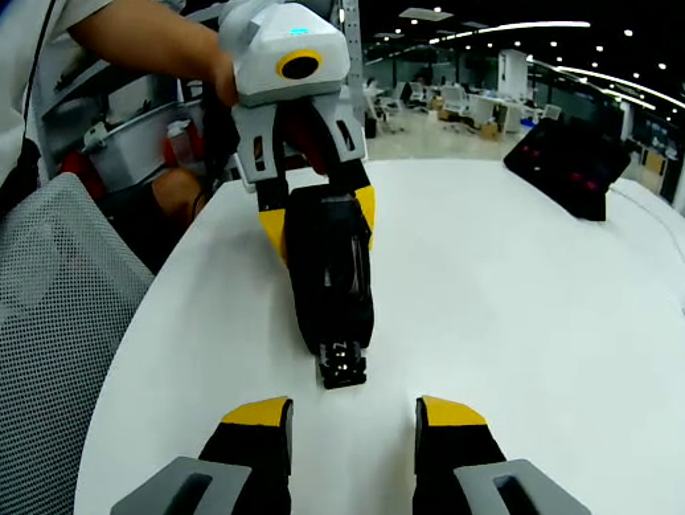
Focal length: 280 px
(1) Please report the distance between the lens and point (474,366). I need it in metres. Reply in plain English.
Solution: Relative to the camera, point (474,366) sits at a depth of 0.147 metres.
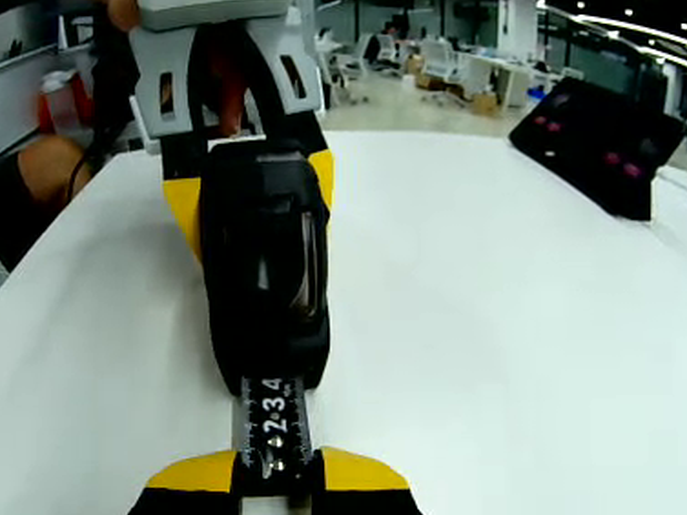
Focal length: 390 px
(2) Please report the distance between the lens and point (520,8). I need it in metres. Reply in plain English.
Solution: Relative to the camera, point (520,8) sits at a depth of 4.193 metres.
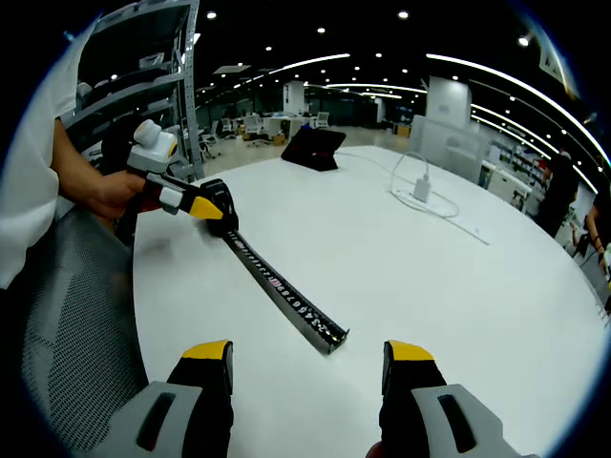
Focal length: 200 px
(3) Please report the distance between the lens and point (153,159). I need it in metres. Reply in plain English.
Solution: Relative to the camera, point (153,159) sits at a depth of 0.201 metres.
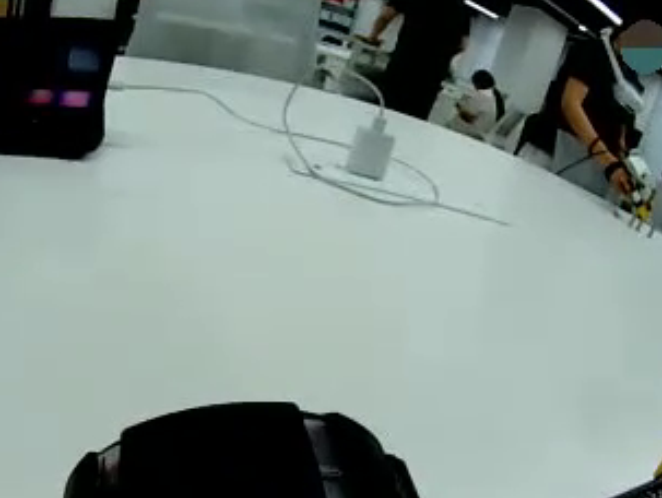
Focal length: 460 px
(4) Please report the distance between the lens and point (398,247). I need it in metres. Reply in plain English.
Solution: Relative to the camera, point (398,247) sits at a depth of 0.387 metres.
